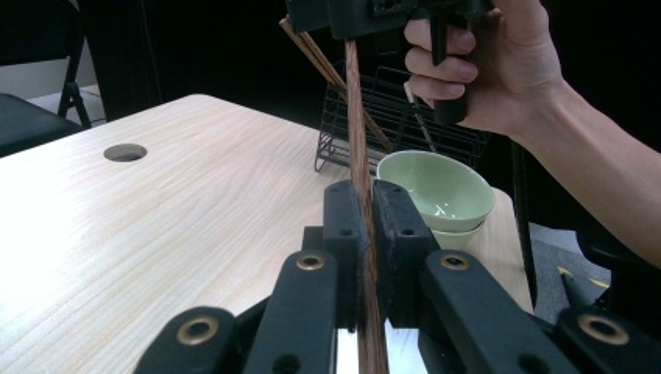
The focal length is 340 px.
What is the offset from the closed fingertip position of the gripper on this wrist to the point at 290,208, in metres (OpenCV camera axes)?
(-0.058, 0.018, 0.295)

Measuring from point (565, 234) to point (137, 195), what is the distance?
199.0 cm

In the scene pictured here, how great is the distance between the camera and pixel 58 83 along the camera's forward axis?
148.3 centimetres

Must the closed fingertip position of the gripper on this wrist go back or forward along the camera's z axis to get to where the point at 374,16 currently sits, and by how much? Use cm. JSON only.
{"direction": "forward", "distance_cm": 5.6}

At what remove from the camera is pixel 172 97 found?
1495 millimetres

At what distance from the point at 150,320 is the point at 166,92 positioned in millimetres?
1471

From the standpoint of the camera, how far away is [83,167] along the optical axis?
0.399 metres

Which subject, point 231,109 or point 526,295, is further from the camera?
point 231,109

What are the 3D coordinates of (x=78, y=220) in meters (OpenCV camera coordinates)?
(-0.247, 0.033, 0.328)

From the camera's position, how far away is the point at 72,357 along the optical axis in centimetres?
22.6

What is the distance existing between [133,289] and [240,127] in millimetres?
343

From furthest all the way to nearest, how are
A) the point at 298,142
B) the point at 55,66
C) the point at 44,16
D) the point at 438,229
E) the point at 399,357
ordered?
1. the point at 55,66
2. the point at 44,16
3. the point at 298,142
4. the point at 438,229
5. the point at 399,357

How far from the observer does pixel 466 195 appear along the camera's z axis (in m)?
0.377

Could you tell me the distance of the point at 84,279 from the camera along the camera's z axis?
276mm

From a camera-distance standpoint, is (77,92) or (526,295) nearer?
(526,295)

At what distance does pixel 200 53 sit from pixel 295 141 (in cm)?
101.5

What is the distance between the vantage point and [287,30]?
36.4cm

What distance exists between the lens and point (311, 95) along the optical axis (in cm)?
124.1

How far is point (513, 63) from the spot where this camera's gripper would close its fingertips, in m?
0.187

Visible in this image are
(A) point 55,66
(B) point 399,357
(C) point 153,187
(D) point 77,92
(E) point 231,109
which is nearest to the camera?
(B) point 399,357

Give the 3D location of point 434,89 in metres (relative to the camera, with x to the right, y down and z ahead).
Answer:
(0.075, -0.071, 0.245)

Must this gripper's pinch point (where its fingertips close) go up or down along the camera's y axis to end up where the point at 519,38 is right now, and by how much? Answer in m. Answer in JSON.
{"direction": "up", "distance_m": 0.103}

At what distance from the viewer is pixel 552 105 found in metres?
0.245

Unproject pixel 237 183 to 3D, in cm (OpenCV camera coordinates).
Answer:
(-11.9, -0.5, 43.1)

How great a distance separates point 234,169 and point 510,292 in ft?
1.192

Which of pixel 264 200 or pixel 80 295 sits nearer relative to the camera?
pixel 80 295

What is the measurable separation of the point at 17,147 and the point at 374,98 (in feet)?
2.955
